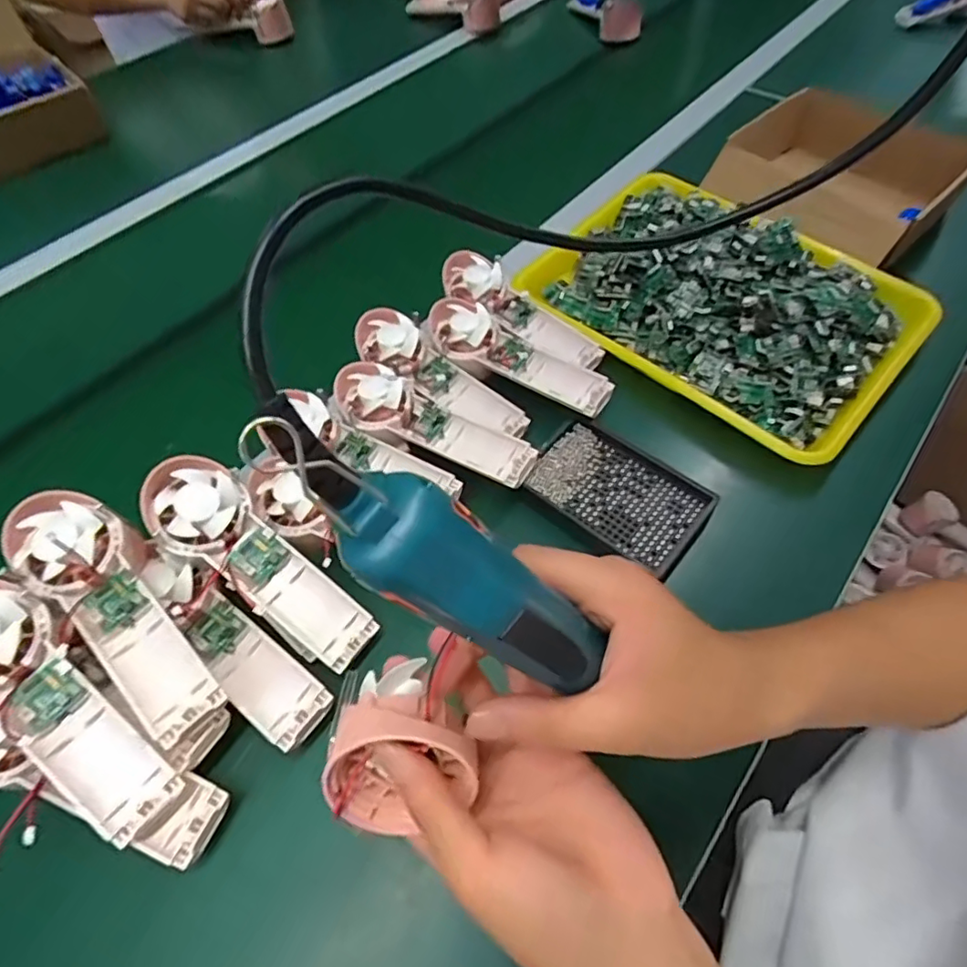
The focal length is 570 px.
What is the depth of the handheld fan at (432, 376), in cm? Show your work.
Endpoints: (357, 322), (529, 423)
Actual size ≈ 17.7 cm
Size in the image = √((529 − 357)² + (423 − 322)²) = 199 px
Distance = focal length × actual size ÷ size in the image = 570 × 17.7 ÷ 199 = 50.7 cm
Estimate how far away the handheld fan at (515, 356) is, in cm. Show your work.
Endpoints: (429, 310), (601, 410)
Actual size ≈ 17.7 cm
Size in the image = √((601 − 429)² + (410 − 310)²) = 199 px
Distance = focal length × actual size ÷ size in the image = 570 × 17.7 ÷ 199 = 50.7 cm
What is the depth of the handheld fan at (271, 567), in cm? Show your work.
Endpoints: (151, 470), (365, 647)
Actual size ≈ 19.2 cm
Size in the image = √((365 − 151)² + (647 − 470)²) = 278 px
Distance = focal length × actual size ÷ size in the image = 570 × 19.2 ÷ 278 = 39.4 cm
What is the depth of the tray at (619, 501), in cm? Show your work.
Endpoints: (541, 453), (694, 541)
Actual size ≈ 13.9 cm
Size in the image = √((694 − 541)² + (541 − 453)²) = 177 px
Distance = focal length × actual size ÷ size in the image = 570 × 13.9 ÷ 177 = 44.8 cm
